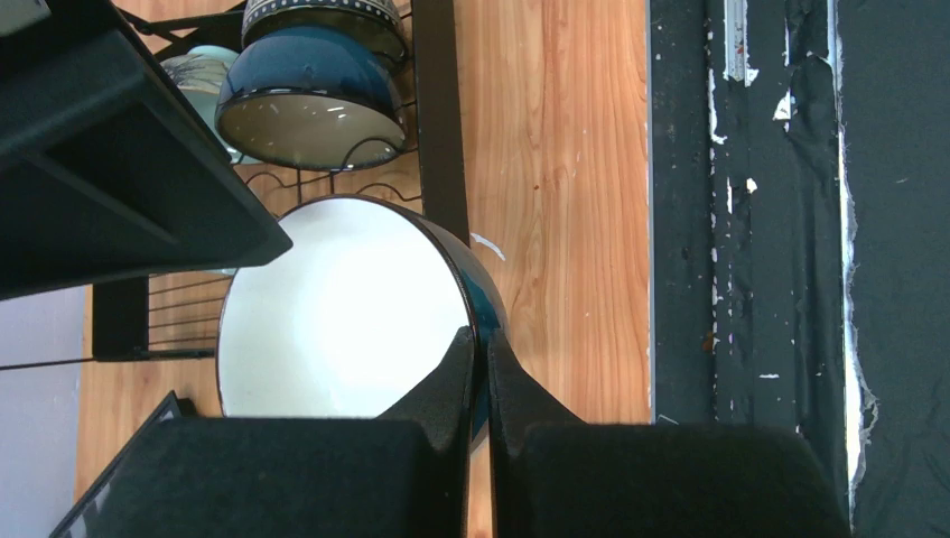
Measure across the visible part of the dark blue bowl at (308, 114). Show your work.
Actual size ≈ 10.4 cm
Opposite edges: (220, 98), (399, 98)
Size in the image = 399 − 220 = 179 px
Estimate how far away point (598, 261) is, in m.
0.31
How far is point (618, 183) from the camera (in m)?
0.30
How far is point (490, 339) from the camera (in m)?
0.13
